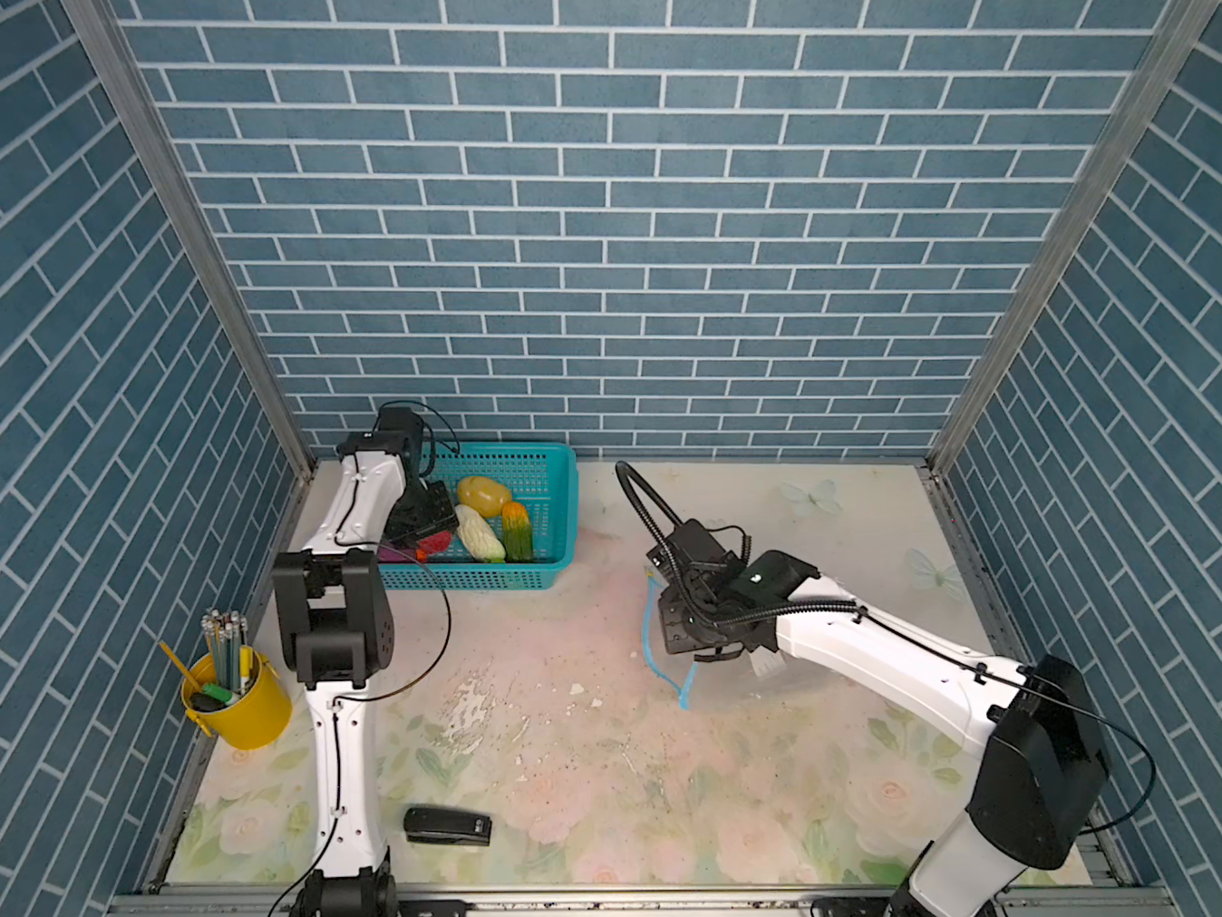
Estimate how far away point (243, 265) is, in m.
0.972
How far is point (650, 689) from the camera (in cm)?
95.0
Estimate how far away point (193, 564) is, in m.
0.932
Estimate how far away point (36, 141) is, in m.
0.668
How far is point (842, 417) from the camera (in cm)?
119.9
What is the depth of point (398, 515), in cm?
91.2
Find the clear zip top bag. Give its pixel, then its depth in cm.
(699, 679), 81.1 cm
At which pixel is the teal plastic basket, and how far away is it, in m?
(544, 477), 1.144 m
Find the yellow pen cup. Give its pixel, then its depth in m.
(260, 717), 0.823 m
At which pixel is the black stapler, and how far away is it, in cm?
(424, 824), 79.9 cm
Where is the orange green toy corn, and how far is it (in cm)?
(515, 525), 108.0 cm
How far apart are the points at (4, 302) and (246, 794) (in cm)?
61.2
